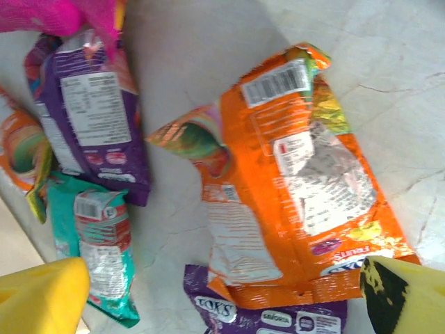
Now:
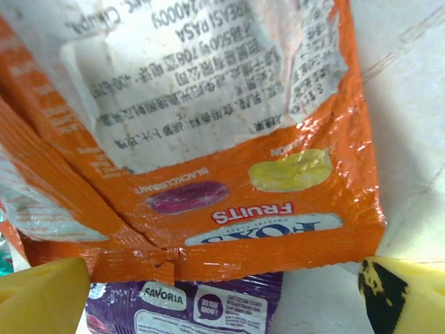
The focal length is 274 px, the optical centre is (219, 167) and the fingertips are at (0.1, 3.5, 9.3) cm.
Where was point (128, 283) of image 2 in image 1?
[253, 311]
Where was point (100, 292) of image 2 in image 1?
[232, 318]
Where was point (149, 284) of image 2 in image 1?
[266, 312]
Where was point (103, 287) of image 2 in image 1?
[235, 314]
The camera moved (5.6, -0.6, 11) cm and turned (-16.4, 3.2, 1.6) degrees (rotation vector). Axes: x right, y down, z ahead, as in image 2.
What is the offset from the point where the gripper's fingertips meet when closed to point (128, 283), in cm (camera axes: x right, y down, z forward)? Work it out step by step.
Match in image 1: (253, 311)
Lens distortion: small
Corrected for the turn = (253, 311) rotated by (16.4, -3.2, -1.6) degrees = (237, 221)
Parallax in x = 237 − 128 = 109 px
Pixels from centre = 237 − 219 = 18 px
Depth = (focal length × move right − pixels from centre × move ahead) ÷ parallax = (274 × 5.6 − 18 × 11) ÷ 109 = (1534.4 − 198) ÷ 109 = 1336.4 ÷ 109 = 12.3 cm
Right of the camera = (x − centre x) × depth ÷ focal length = (128 − 219) × 12.3 ÷ 274 = -4.1 cm
Down from the camera = (y − centre y) × depth ÷ focal length = (283 − 167) × 12.3 ÷ 274 = 5.2 cm
Offset = (right, down, depth) − fingertips = (-4.1, 5.2, 12.3) − (0.1, 3.5, 9.3) = (-4.2, 1.7, 3.0) cm
Between the fingers? no
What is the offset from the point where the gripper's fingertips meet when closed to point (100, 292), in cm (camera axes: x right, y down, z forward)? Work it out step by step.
Match in image 1: (232, 318)
Lens distortion: small
Corrected for the turn = (232, 318) rotated by (16.4, -3.2, -1.6) degrees = (219, 227)
Parallax in x = 219 − 100 = 119 px
Pixels from centre = 219 − 219 = 0 px
Depth = (focal length × move right − pixels from centre × move ahead) ÷ parallax = (274 × 5.6 − 0 × 11) ÷ 119 = (1534.4 − 0) ÷ 119 = 1534.4 ÷ 119 = 12.9 cm
Right of the camera = (x − centre x) × depth ÷ focal length = (100 − 219) × 12.9 ÷ 274 = -5.6 cm
Down from the camera = (y − centre y) × depth ÷ focal length = (292 − 167) × 12.9 ÷ 274 = 5.9 cm
Offset = (right, down, depth) − fingertips = (-5.6, 5.9, 12.9) − (0.1, 3.5, 9.3) = (-5.7, 2.4, 3.6) cm
Between the fingers? no
